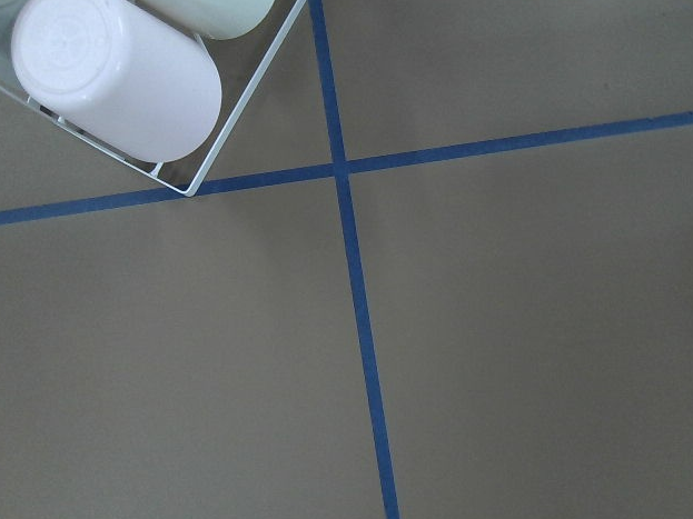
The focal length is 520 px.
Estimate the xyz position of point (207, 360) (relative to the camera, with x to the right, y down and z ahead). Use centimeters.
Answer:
(-10.1, 7.3, 37.5)

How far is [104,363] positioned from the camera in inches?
14.72

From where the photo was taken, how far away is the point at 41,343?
1.227ft

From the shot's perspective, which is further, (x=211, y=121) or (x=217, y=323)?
(x=217, y=323)

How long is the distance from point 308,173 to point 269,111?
0.179 feet

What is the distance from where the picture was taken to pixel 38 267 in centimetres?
37.6

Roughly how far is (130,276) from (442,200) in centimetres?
23.5

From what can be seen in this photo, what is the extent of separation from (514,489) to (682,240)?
221 mm

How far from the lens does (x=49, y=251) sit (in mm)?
377

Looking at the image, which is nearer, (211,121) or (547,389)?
(211,121)

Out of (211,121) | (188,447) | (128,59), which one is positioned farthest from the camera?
(188,447)

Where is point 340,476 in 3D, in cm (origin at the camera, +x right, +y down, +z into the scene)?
(-0.4, 15.6, 37.3)

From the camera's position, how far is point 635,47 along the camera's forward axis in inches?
15.27

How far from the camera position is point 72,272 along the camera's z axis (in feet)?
1.235

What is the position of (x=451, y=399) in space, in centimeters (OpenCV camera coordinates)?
(7.6, 10.2, 37.6)

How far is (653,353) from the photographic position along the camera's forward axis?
37.9 centimetres

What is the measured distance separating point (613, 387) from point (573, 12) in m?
0.280

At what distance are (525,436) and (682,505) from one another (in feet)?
0.412

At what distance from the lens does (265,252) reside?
14.91 inches

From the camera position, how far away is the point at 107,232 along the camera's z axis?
1.239 feet

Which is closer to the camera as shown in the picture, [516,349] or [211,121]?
[211,121]

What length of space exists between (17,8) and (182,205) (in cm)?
17.1

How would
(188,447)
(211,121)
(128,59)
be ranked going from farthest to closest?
1. (188,447)
2. (211,121)
3. (128,59)
